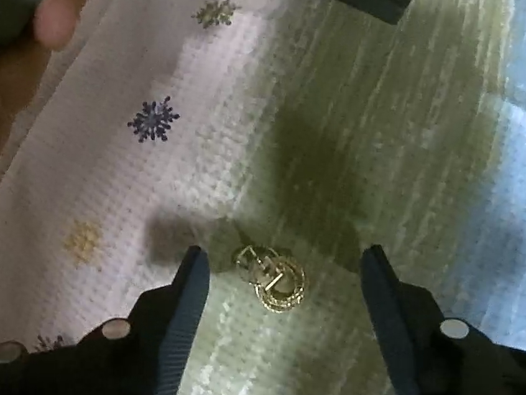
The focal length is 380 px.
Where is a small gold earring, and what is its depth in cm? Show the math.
Position in the image: (272, 278)
Edge pixels: (248, 243), (296, 305)
Size in pixels = sqrt((296 - 248)^2 + (305 - 243)^2) = 78 px
Real size ≈ 2.8 cm
Distance = focal length * real size / size in pixels = 380 * 2.8 / 78 = 13.6 cm
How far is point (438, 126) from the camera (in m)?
0.140
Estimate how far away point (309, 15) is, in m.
0.160
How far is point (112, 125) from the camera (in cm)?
15.6
